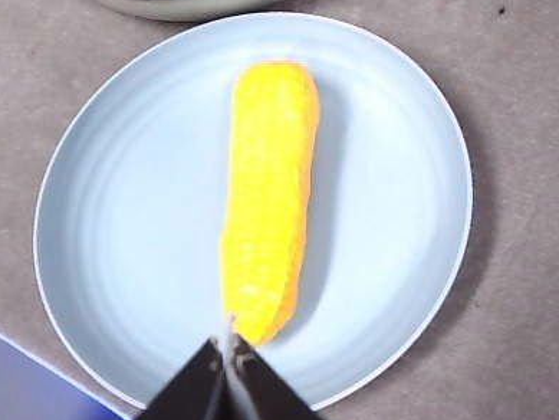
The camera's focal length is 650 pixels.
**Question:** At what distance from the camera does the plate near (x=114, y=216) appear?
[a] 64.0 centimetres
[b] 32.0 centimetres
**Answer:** [b] 32.0 centimetres

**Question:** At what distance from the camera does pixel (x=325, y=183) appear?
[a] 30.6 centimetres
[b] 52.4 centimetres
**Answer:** [a] 30.6 centimetres

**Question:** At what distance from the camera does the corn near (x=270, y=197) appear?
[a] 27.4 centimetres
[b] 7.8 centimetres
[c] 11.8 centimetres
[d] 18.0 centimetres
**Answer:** [a] 27.4 centimetres

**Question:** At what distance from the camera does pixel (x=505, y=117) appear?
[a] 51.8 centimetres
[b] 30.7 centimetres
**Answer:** [b] 30.7 centimetres

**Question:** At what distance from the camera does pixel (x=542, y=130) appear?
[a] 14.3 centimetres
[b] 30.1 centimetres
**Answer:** [b] 30.1 centimetres

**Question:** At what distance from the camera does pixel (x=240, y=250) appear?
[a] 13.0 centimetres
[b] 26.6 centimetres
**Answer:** [b] 26.6 centimetres

